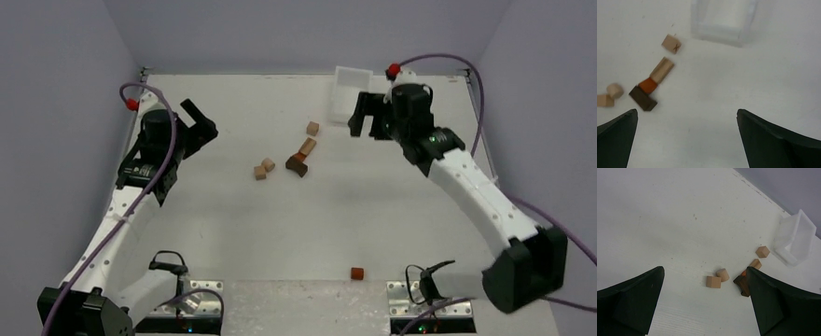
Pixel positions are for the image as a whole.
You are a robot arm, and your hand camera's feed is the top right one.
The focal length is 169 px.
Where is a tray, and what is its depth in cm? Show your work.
Pixel: (725, 15)
Edges: (691, 3), (754, 15)
Apparent size = √((754 − 691)² + (15 − 3)²) = 64 px
Actual size ≈ 14.8 cm
Depth = focal length × actual size ÷ apparent size = 169 × 14.8 ÷ 64 = 39.1 cm
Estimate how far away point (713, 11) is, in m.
0.383
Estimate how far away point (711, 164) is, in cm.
35.0
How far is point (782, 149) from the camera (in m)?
0.079
